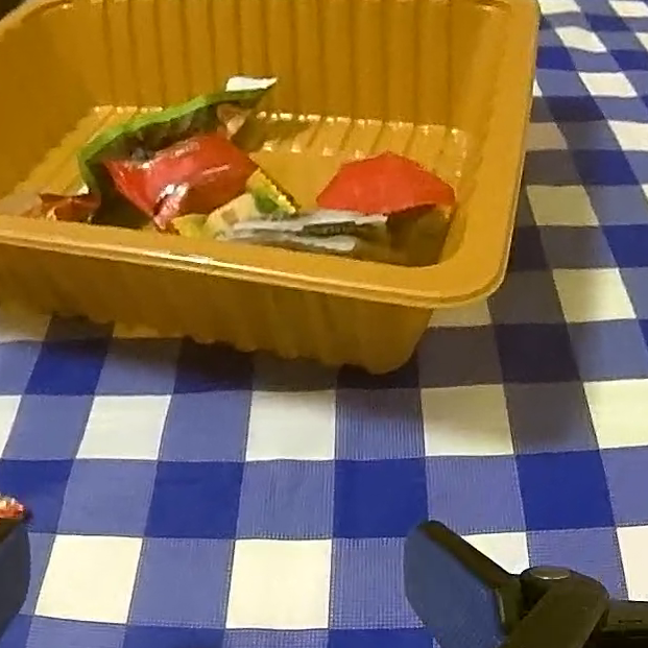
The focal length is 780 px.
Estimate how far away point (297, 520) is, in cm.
22.0
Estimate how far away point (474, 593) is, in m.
0.099
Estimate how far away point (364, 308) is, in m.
0.220
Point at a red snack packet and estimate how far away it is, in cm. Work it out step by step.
Location: (388, 182)
Edges: (328, 184), (448, 184)
Apparent size = 448 - 328 = 120 px
Actual size ≈ 4.3 cm
Distance = focal length · actual size / apparent size = 780 · 4.3 / 120 = 27.9 cm
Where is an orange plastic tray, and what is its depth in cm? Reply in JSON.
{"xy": [424, 74], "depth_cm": 34.2}
